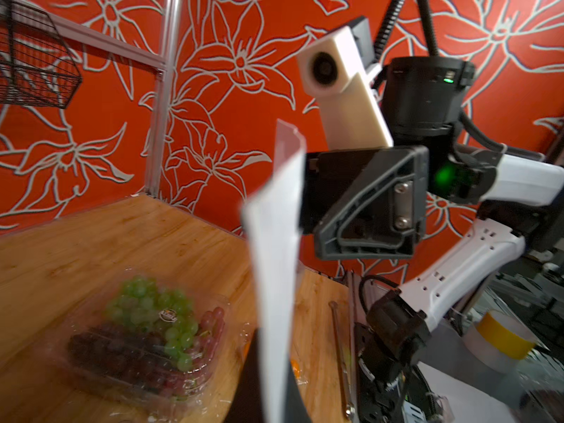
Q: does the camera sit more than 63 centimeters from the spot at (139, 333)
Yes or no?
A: no
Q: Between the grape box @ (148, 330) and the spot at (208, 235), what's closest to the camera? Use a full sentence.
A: Between the grape box @ (148, 330) and the spot at (208, 235), the one that comes first in depth is the grape box @ (148, 330).
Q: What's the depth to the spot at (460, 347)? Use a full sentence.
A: The range from the camera to the spot at (460, 347) is 61.5 centimeters.
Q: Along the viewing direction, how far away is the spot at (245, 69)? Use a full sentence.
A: Measured from the camera, the spot at (245, 69) is 68.3 centimeters away.
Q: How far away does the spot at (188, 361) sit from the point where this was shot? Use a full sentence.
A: From the viewpoint of this photo, the spot at (188, 361) is 30.5 centimeters away.
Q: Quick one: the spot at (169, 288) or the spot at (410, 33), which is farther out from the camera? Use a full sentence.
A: Between the spot at (410, 33) and the spot at (169, 288), the object deeper in the scene is the spot at (410, 33).
